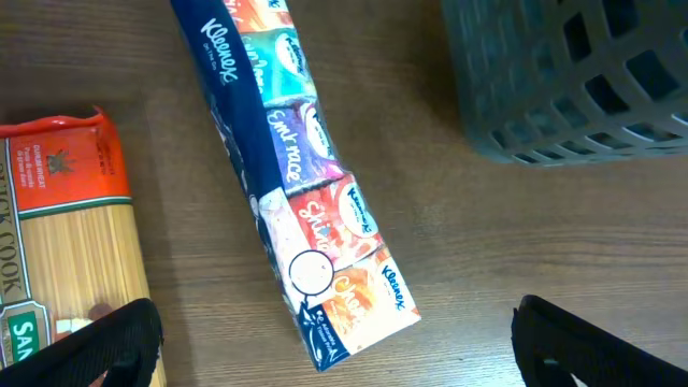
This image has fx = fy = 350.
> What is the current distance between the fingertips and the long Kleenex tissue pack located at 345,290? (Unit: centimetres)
11.9 cm, roughly.
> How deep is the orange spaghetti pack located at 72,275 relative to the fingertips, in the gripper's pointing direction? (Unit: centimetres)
9.6 cm in the pointing direction.
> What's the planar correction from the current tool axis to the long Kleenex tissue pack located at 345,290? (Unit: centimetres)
It's 0.1 cm to the right and 7.3 cm down.
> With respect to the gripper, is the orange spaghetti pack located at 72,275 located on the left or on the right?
Left, I think.
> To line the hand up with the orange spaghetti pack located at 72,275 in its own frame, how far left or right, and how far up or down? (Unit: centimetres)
Aligning the claw with the orange spaghetti pack located at 72,275 in the end effector's frame takes 16.5 cm to the left and 6.5 cm down.
